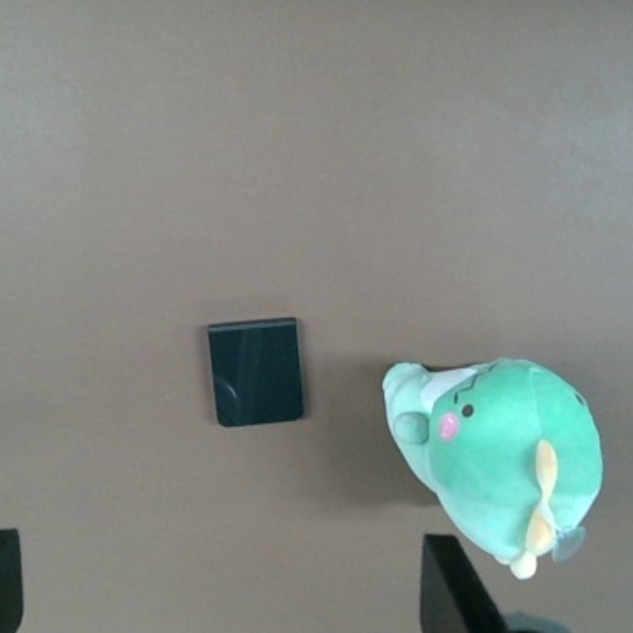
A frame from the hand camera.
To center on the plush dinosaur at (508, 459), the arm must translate right.
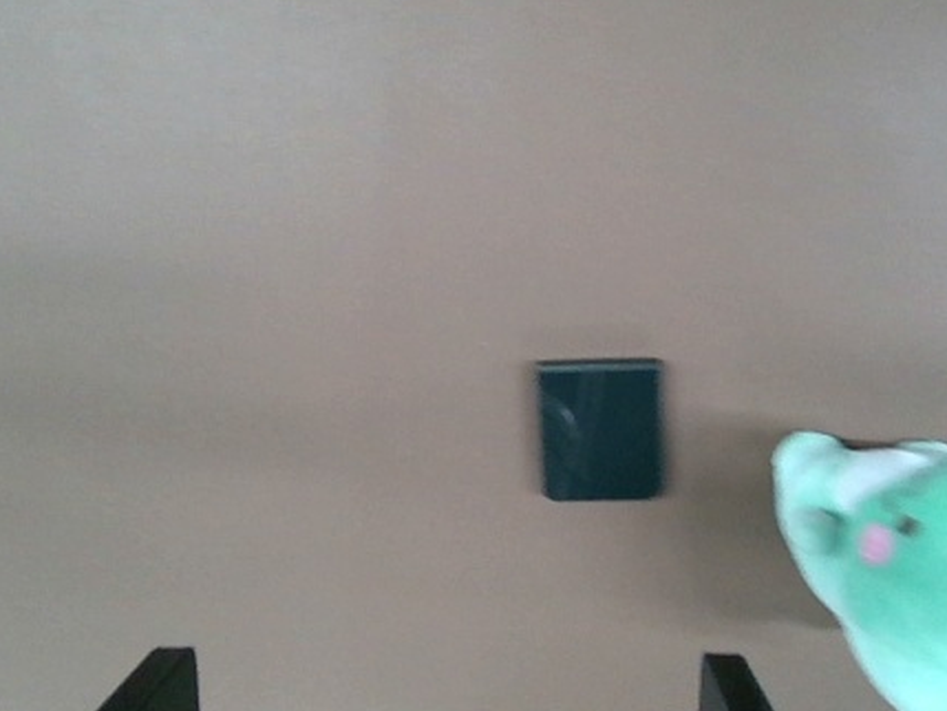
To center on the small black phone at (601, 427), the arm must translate right.
